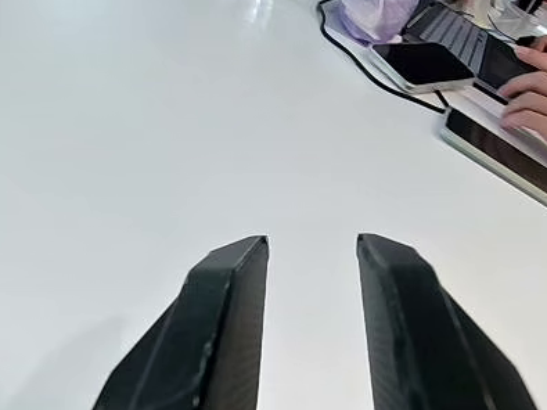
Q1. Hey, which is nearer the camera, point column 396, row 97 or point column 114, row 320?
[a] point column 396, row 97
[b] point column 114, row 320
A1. b

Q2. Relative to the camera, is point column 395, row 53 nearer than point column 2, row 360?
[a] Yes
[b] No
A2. b

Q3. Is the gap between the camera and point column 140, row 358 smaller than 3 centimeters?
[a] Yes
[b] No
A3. b

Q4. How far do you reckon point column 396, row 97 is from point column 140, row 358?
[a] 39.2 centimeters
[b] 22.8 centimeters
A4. a

